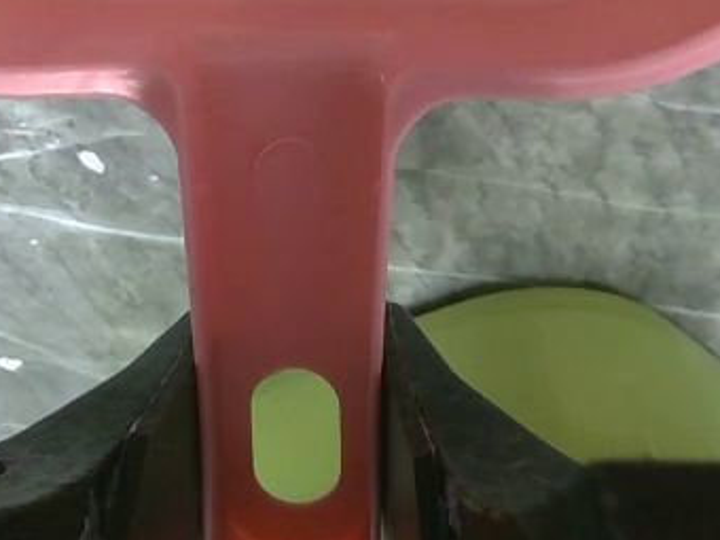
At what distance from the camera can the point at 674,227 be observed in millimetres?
228

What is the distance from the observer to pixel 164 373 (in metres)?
0.10

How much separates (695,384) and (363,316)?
13.4 cm

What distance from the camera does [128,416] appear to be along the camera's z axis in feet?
0.30

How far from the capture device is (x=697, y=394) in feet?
0.69

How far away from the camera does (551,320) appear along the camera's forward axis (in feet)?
0.74

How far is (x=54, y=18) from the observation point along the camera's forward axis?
0.358ft

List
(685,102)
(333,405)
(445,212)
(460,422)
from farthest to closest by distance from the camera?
(445,212), (685,102), (333,405), (460,422)

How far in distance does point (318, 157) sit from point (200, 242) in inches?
0.75

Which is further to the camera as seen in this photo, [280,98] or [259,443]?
[259,443]

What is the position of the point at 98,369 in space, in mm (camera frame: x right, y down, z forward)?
(-88, 33, 279)

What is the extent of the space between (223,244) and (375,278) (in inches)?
0.81

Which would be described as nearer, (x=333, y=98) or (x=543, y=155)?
(x=333, y=98)

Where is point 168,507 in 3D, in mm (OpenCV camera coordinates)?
(-22, 27, 95)

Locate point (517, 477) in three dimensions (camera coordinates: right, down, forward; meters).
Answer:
(0.014, 0.018, 0.074)

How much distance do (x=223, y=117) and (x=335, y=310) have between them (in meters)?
0.03

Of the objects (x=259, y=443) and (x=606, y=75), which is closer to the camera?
(x=606, y=75)

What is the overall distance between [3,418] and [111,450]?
0.818ft

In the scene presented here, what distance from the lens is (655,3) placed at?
0.10m

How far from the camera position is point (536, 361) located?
0.697 feet

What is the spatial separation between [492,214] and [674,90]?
0.06m

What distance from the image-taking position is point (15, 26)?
0.346 ft

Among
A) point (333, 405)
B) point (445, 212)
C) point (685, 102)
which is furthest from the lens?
point (445, 212)
